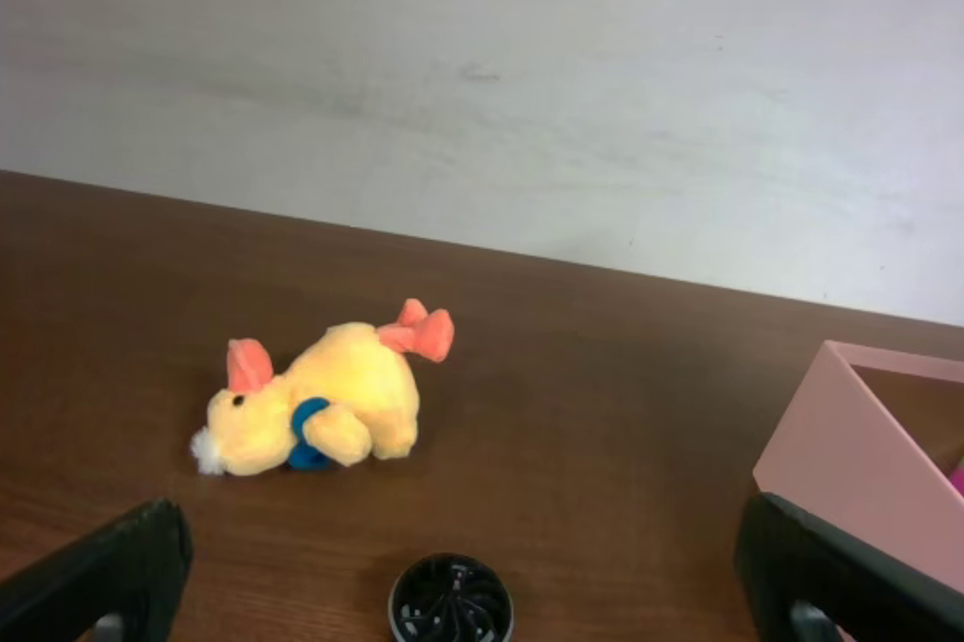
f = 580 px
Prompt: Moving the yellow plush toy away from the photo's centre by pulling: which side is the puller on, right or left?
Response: left

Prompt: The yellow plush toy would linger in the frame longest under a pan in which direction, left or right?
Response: left

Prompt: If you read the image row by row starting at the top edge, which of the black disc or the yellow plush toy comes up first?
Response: the yellow plush toy

